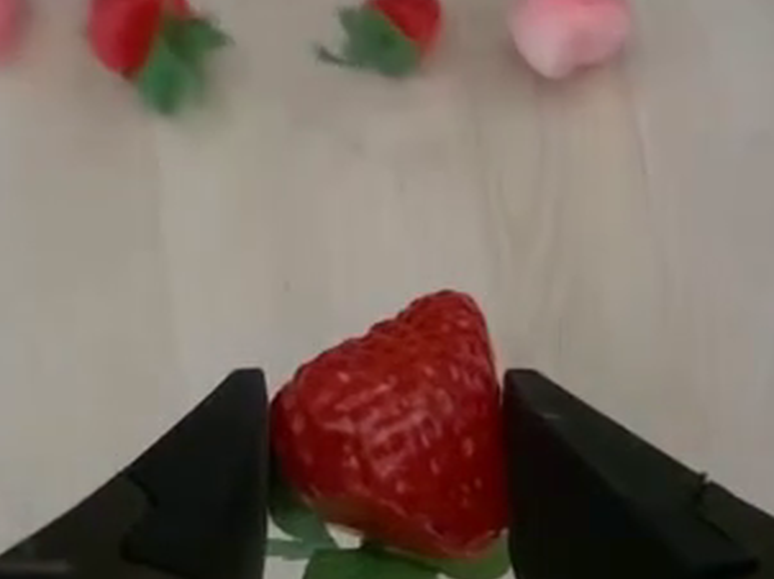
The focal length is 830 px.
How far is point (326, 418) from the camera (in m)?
0.091
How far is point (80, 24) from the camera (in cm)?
27.3
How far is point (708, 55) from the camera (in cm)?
22.9
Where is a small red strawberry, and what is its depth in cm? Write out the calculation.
Pixel: (393, 26)
Opposite edges: (339, 15), (437, 37)
Apparent span = sqrt((437 - 339)**2 + (37 - 15)**2) = 100 px
Physical span ~ 2.8 cm
Depth = focal length * physical span / apparent span = 830 * 2.8 / 100 = 23.2 cm
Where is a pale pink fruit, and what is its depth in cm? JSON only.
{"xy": [570, 19], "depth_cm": 21.2}
